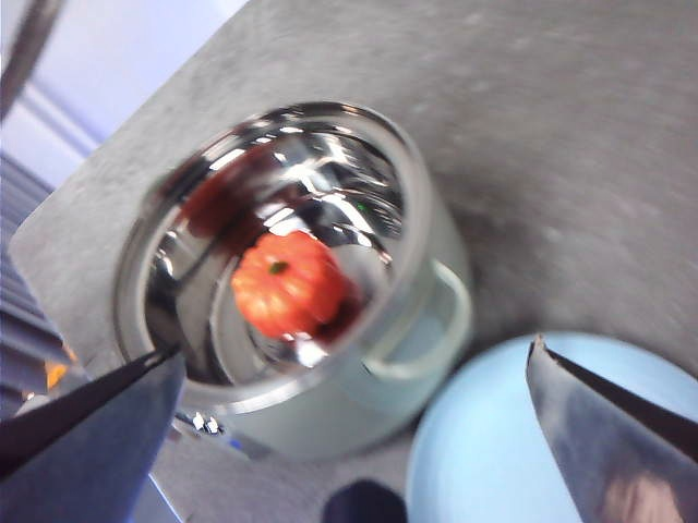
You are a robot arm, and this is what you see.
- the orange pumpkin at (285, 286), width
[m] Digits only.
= 0.075
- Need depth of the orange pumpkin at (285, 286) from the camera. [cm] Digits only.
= 33.8
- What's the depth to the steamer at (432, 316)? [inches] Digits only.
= 11.2
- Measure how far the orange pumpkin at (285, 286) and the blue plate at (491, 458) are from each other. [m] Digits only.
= 0.180
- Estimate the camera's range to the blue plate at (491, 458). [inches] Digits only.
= 12.9
